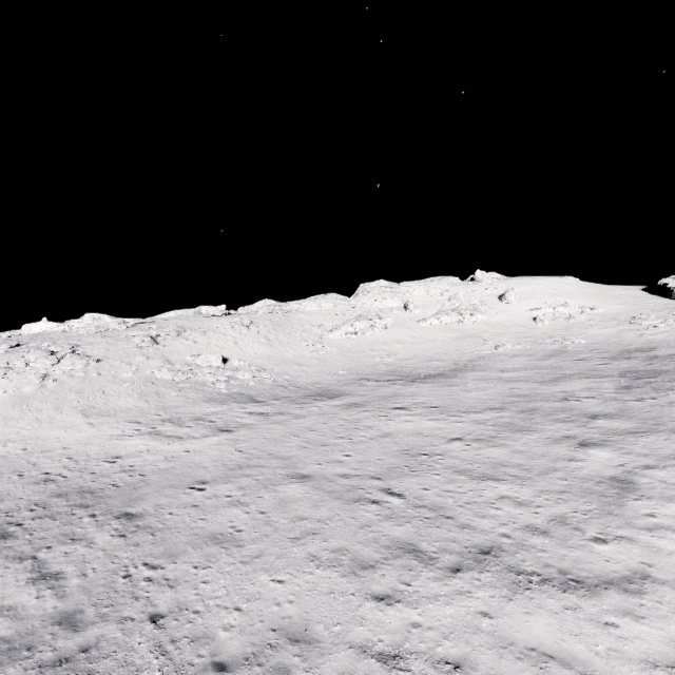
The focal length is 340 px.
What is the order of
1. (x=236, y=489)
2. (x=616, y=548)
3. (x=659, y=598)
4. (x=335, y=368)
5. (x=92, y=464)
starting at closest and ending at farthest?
(x=659, y=598) → (x=616, y=548) → (x=236, y=489) → (x=92, y=464) → (x=335, y=368)

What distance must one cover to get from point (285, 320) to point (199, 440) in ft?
115

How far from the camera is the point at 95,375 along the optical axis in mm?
29234

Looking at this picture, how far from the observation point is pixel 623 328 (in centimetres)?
4578

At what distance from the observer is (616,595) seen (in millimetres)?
8734

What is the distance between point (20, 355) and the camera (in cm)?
3169

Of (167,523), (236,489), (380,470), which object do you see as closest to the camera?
(167,523)

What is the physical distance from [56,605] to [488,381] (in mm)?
28722

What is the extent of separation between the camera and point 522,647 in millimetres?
7504

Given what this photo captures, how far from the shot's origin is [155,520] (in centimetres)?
1204

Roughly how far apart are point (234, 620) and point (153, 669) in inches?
68.9

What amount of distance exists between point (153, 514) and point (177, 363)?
23.7 meters

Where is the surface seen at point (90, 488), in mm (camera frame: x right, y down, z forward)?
(-10672, 6530, 14562)

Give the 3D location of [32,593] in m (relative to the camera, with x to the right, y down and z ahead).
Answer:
(-8.23, 6.90, 9.10)

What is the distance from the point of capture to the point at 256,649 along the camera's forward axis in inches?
295

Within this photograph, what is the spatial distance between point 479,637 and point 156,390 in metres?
27.4

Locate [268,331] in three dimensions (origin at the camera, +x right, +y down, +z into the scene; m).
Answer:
(-9.68, -0.81, 47.31)

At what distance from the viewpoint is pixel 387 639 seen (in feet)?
25.3

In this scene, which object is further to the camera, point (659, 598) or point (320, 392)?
point (320, 392)

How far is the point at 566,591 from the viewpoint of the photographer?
8883 millimetres

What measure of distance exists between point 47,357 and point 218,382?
16326 mm

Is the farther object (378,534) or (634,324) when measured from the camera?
(634,324)

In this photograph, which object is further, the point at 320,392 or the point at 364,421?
the point at 320,392
